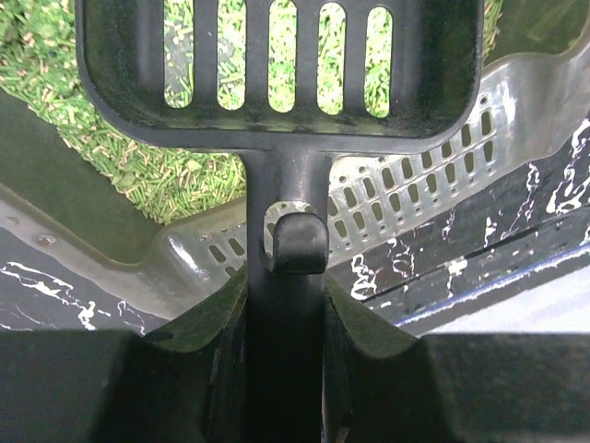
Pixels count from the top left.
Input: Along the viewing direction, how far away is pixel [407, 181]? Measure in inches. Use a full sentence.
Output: Pixel [407, 181] sits 7 inches from the camera.
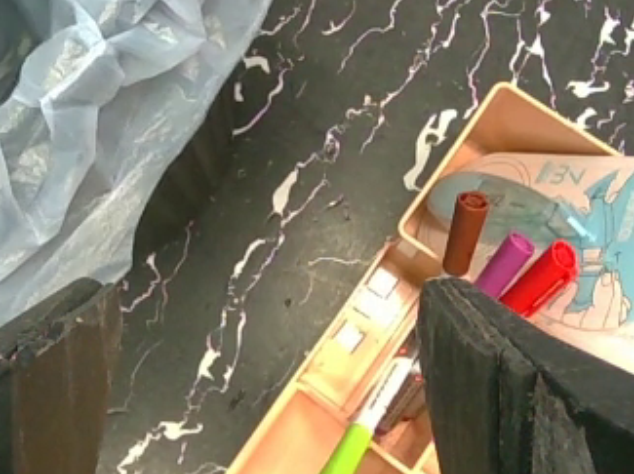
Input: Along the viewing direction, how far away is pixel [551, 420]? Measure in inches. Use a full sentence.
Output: Pixel [551, 420] sits 3 inches from the camera.
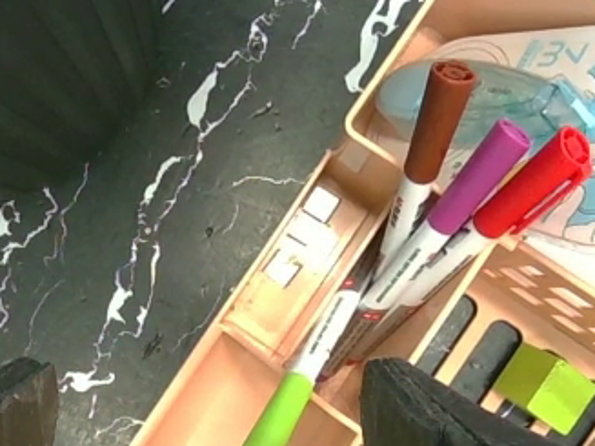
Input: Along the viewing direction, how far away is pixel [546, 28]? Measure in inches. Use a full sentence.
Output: Pixel [546, 28] sits 11 inches from the camera.
